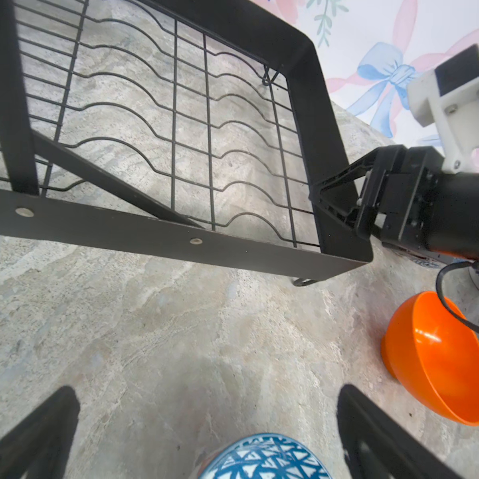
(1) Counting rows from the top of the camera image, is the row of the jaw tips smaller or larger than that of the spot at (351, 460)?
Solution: The row number is smaller for the jaw tips.
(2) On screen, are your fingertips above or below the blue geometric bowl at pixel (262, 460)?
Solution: The fingertips appear above the blue geometric bowl at pixel (262, 460) in the picture.
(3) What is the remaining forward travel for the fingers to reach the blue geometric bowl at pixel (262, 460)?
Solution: Depth-wise, along the approach, the blue geometric bowl at pixel (262, 460) lies in front of the fingers by 2.4 centimeters.
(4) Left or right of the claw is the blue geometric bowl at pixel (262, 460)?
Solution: To reach the blue geometric bowl at pixel (262, 460), the hand has to go right.
